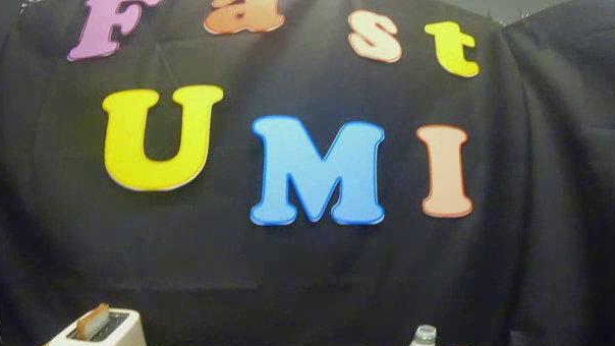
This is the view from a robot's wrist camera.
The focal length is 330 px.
What distance is the spot at <569, 200> from the camera at? Give it in centimeters. A rough figure will do. Format: JSON

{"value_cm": 78}

Measure the straight-line distance from the spot at <177, 97> to the spot at <246, 159>. Give it in centimeters. A rough figure will do. Format: JSON

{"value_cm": 27}

Work out how far the spot at <48, 207> is from the camera's viewpoint. Give it in centimeters. A rough figure will do. Format: JSON

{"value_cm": 68}

Tell me the distance from the viewpoint to the spot at <227, 6>. Give it in centimeters. A rough figure will do. Format: JSON

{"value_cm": 91}

How far into the scene is the spot at <246, 159>, counting from the camera? Give it in centimeters. A rough figure will do. Format: JSON

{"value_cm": 83}

How far from the camera would you say the spot at <192, 131> is? Give it in centimeters. A rough figure will do. Format: JSON

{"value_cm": 81}

